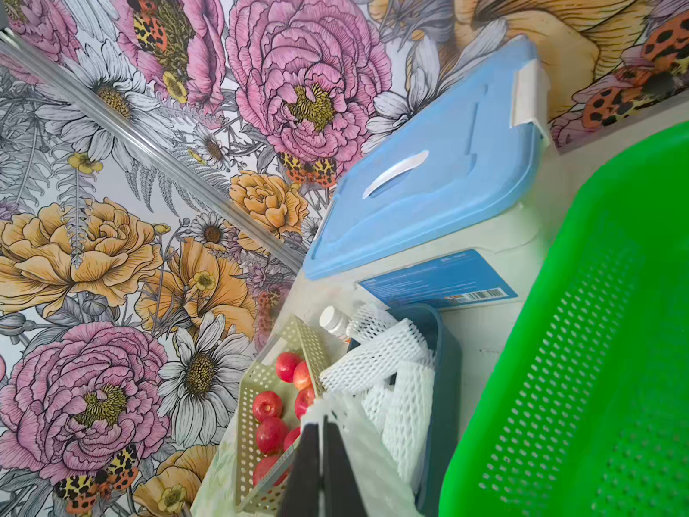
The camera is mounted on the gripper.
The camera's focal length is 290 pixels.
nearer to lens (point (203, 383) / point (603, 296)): point (603, 296)
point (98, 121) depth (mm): 779
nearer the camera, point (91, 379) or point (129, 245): point (91, 379)
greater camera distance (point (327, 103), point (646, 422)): point (327, 103)
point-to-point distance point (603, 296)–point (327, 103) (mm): 504
